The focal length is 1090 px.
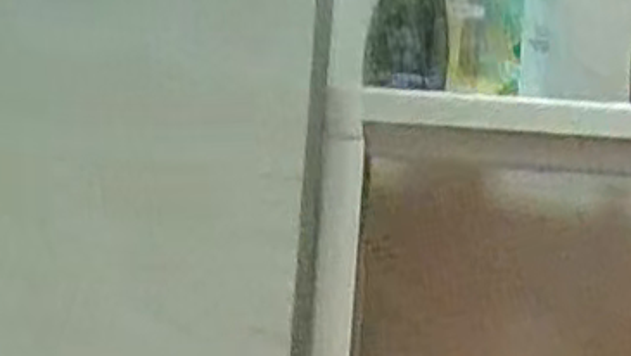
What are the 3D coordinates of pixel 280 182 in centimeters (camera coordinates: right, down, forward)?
(-2.6, 0.3, 85.2)

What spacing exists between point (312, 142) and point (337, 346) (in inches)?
6.99

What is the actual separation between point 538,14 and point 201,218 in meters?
0.340

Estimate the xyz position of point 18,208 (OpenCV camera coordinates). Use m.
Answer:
(-0.220, 0.022, 0.834)

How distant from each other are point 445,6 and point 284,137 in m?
0.166

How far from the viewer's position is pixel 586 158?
83.9cm

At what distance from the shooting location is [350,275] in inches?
33.33

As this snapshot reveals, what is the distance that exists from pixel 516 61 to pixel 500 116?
126 millimetres

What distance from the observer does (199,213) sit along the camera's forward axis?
84.1cm

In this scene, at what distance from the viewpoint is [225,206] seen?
2.770 feet

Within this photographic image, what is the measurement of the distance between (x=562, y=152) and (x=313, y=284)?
216 mm

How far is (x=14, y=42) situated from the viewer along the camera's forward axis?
84.6cm

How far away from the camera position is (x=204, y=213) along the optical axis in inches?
33.15

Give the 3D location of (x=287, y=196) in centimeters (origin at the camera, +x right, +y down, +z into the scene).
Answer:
(-2.1, 1.4, 86.0)

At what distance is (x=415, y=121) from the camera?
810 mm

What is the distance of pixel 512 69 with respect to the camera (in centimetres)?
90.7

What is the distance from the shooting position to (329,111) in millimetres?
784

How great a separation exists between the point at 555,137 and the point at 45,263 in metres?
0.396
